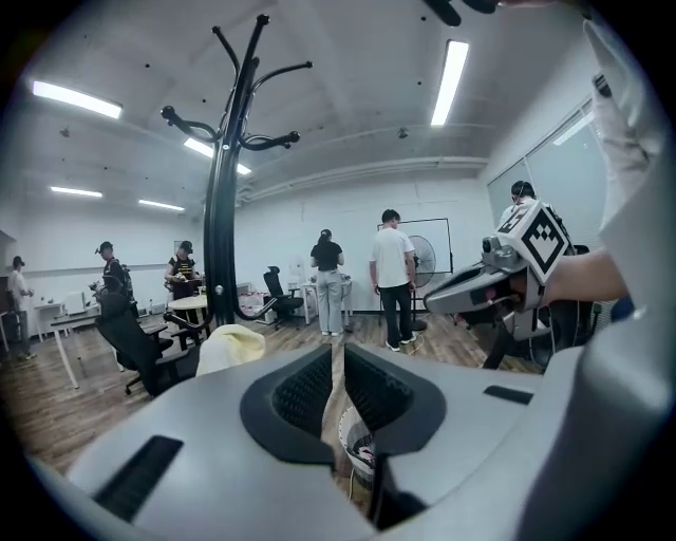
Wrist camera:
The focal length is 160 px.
The black coat stand @ (219, 202) is how far from the camera?
[A] 0.4m
[B] 0.2m

[B]

what depth is the spot at (331, 262) at
[A] 4.9m
[B] 22.6m
[C] 10.5m
[D] 2.3m

[D]

the depth at the spot at (286, 273)?
[A] 2.1m
[B] 3.5m

[B]

Estimate the camera's range to the spot at (450, 271).
[A] 2.4m
[B] 4.3m
[C] 1.3m
[D] 7.9m

[A]

How much larger is the depth of the spot at (368, 211) than that of the spot at (370, 323)?
[A] 0.4m
[B] 0.9m

[A]

how far away is the spot at (458, 230) from the camera in this shot
[A] 0.5m
[B] 0.9m
[C] 1.5m
[D] 2.6m

[D]

How long would a straight line from the black coat stand @ (219, 202) to the spot at (475, 247) be?
[A] 2.3m
[B] 6.0m
[C] 9.5m
[D] 3.7m

[D]

From the camera, how far is the spot at (475, 247)?
[A] 7.4m
[B] 5.2m
[C] 3.6m
[D] 2.5m

[D]

